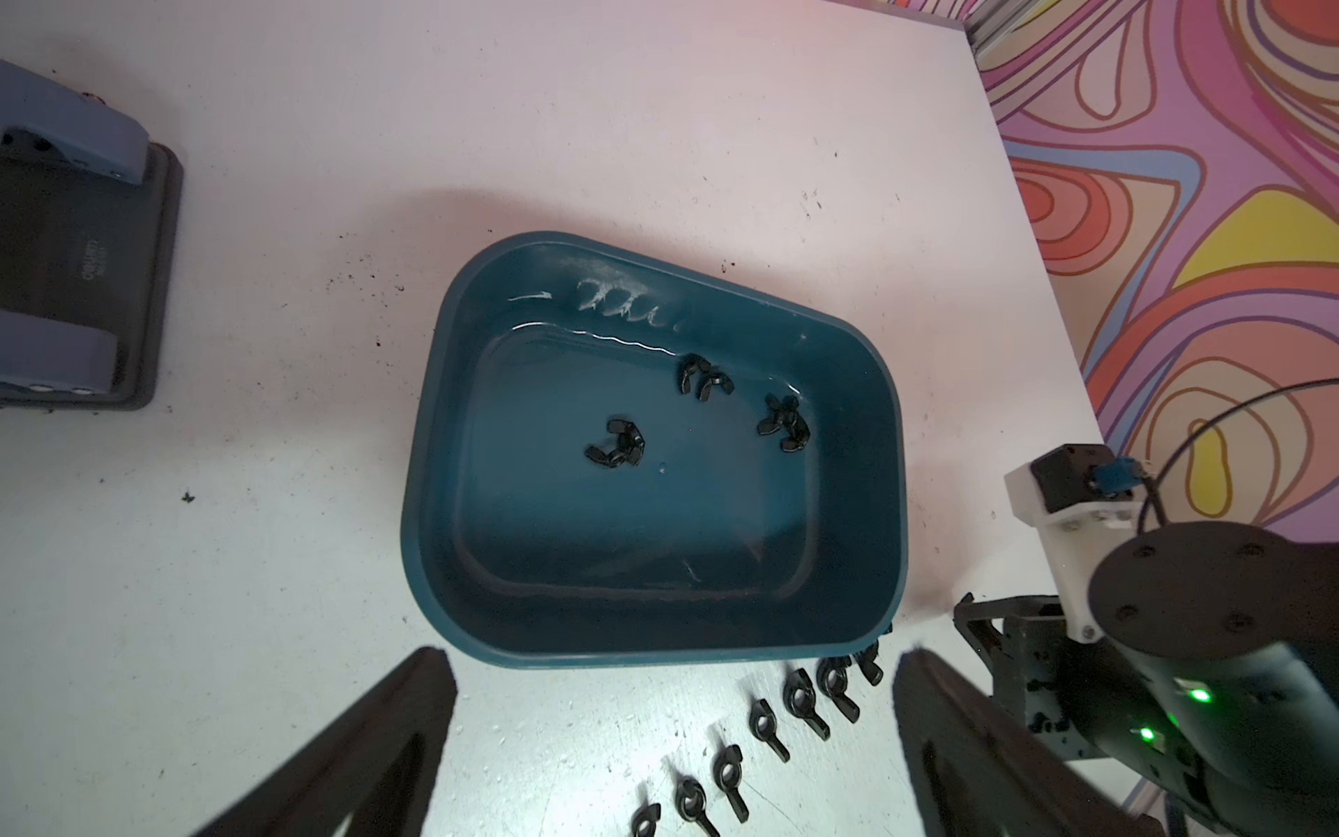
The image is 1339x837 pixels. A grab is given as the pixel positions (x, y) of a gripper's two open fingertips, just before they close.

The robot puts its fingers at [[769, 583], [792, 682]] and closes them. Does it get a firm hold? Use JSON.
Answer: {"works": true}

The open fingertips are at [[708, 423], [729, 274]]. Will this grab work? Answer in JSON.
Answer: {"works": true}

